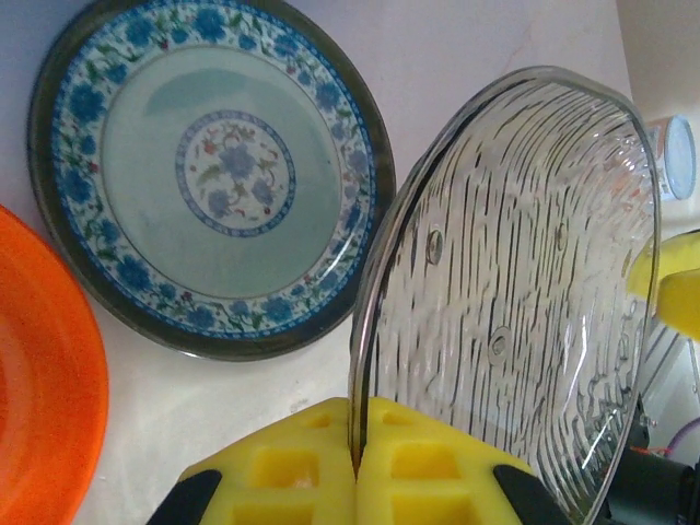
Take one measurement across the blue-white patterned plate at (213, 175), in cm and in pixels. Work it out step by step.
Real size: about 15.0 cm
Edges: (33, 179), (393, 179)
Size in the image = 393 - 33 = 360 px
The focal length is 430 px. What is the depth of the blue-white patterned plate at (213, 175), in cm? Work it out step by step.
Distance = focal length * real size / size in the image = 430 * 15.0 / 360 = 17.9 cm
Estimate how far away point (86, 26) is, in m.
0.139
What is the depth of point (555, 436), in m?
0.150
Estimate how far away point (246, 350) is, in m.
0.170
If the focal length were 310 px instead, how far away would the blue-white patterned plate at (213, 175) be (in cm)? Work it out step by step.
Distance = focal length * real size / size in the image = 310 * 15.0 / 360 = 12.9 cm
